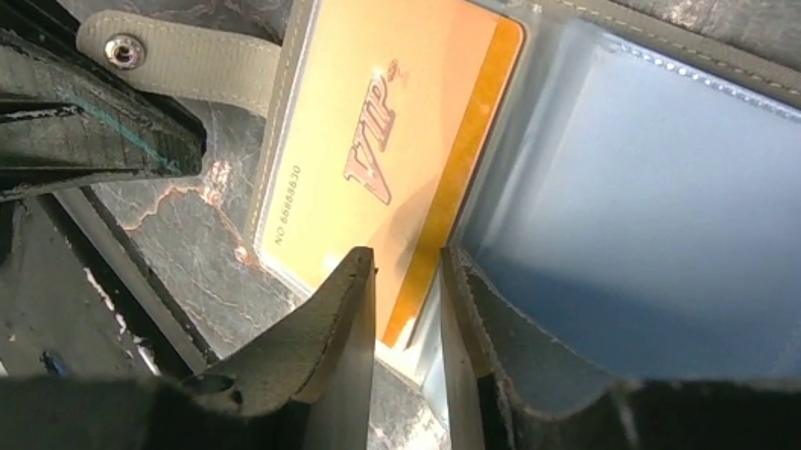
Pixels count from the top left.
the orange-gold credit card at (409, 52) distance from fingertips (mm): 47
